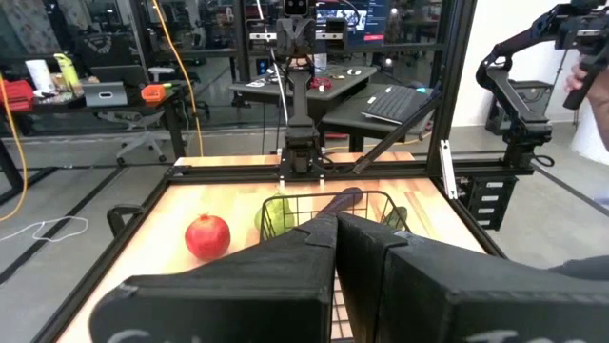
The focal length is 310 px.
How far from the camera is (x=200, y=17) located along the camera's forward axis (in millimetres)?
2996

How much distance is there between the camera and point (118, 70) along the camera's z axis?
6.337 feet

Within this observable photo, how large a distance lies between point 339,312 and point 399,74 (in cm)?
308.5

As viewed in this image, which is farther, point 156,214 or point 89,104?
point 89,104

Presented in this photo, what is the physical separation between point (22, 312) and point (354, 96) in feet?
6.047

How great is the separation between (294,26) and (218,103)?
9.967 ft

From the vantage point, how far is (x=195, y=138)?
3036 millimetres

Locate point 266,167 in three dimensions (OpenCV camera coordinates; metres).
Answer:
(-0.115, -0.021, 0.878)

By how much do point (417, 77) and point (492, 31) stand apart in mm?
747

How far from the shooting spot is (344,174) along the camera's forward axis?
832 millimetres

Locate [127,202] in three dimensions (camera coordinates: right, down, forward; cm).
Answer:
(-133.9, 20.6, 227.5)

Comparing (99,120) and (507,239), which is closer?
(507,239)

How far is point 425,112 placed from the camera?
764mm

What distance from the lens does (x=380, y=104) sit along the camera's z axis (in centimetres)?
112.2

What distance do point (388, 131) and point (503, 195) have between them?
0.380 metres

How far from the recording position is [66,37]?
2.959 m

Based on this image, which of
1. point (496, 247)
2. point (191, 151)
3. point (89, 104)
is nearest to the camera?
point (496, 247)

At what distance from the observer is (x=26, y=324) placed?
1.390 m

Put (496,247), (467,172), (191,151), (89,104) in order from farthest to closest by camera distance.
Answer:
1. (191,151)
2. (89,104)
3. (467,172)
4. (496,247)

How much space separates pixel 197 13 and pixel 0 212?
7.491 feet

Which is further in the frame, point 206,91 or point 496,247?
point 206,91

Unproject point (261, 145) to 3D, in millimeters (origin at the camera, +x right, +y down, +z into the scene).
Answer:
(-442, -281, 2960)

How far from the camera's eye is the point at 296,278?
4.4 centimetres
